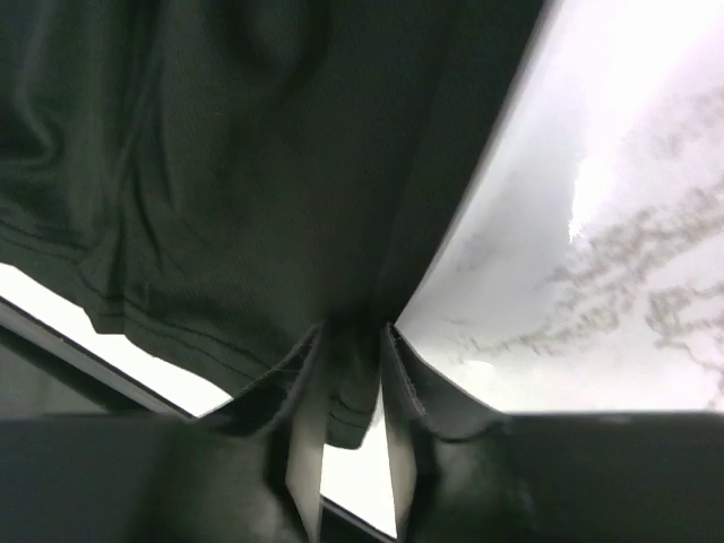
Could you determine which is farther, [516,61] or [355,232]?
[355,232]

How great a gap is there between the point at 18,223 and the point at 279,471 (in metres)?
0.182

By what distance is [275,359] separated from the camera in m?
0.162

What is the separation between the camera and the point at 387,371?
13.0 cm

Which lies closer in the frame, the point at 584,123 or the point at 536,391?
the point at 584,123

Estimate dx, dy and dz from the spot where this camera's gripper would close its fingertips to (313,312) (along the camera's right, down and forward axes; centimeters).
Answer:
(-1.4, -0.7, 0.2)

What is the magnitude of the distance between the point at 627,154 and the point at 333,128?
0.258 ft

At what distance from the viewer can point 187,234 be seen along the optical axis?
149mm

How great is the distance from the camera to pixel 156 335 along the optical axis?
168 mm

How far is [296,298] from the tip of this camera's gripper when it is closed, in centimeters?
2.3

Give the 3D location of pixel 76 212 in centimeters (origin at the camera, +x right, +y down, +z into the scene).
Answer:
(-11.2, -2.4, 17.4)

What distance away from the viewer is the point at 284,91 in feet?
0.415

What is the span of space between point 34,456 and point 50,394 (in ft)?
0.825

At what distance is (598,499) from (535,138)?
0.106m

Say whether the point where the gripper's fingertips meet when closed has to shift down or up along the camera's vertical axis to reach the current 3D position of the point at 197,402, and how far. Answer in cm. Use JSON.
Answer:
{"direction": "down", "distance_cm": 3.8}

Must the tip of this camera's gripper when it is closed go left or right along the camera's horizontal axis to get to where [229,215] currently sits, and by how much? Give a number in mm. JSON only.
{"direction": "left", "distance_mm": 41}

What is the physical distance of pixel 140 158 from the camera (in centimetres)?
14.4

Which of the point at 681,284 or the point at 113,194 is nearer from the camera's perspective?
the point at 681,284

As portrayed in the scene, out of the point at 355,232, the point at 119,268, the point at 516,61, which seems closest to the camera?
the point at 516,61

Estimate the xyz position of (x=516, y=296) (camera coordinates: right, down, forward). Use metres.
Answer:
(0.048, 0.007, 0.134)

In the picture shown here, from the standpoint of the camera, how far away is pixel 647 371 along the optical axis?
0.128 m

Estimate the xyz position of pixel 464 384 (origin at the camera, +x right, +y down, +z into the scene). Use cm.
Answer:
(3.6, 3.8, 15.0)

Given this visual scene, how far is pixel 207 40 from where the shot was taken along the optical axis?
0.394 feet

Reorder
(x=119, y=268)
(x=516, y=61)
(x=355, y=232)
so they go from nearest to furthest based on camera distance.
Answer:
(x=516, y=61) → (x=355, y=232) → (x=119, y=268)

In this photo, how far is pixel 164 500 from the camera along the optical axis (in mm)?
35

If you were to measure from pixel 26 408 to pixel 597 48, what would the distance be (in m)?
0.309

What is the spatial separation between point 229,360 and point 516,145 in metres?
0.123
